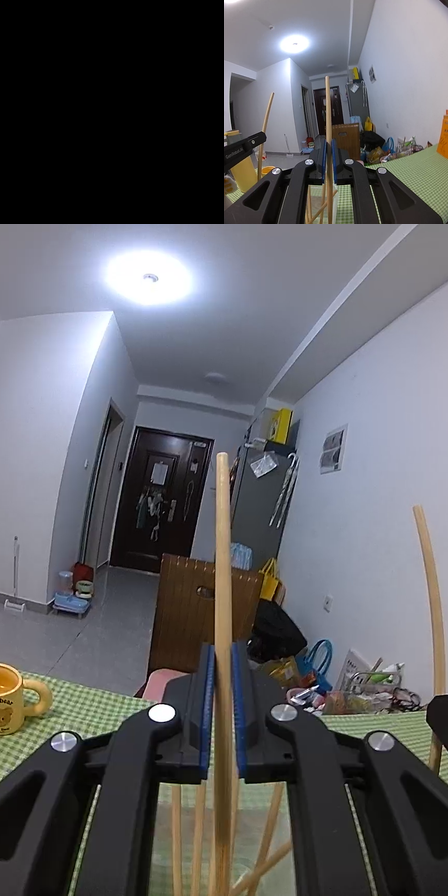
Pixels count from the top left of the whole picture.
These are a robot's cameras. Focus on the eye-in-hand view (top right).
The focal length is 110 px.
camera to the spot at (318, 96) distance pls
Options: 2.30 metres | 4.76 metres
4.76 metres
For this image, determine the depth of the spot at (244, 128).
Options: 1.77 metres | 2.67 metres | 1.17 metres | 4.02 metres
2.67 metres
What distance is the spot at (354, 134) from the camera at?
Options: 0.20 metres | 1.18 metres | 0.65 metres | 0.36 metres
1.18 metres
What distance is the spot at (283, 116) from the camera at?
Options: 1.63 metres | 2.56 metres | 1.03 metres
2.56 metres
